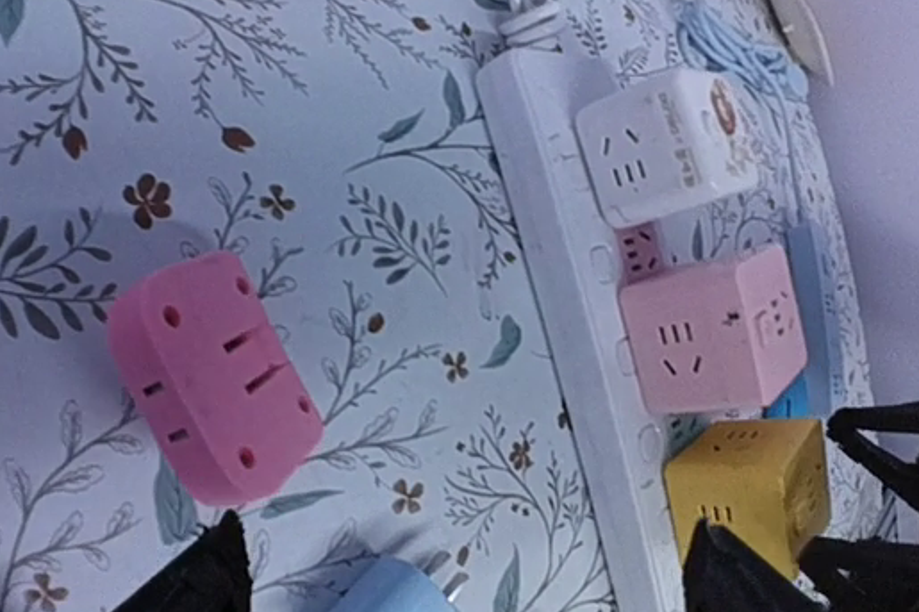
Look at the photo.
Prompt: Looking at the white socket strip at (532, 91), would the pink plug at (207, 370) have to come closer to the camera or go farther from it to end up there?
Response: farther

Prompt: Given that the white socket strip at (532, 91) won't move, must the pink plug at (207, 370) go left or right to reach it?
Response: right

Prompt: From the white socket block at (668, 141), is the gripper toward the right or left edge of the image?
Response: left

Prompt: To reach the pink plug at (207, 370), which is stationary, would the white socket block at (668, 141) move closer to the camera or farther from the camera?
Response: closer

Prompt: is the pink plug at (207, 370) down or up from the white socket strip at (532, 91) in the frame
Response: down

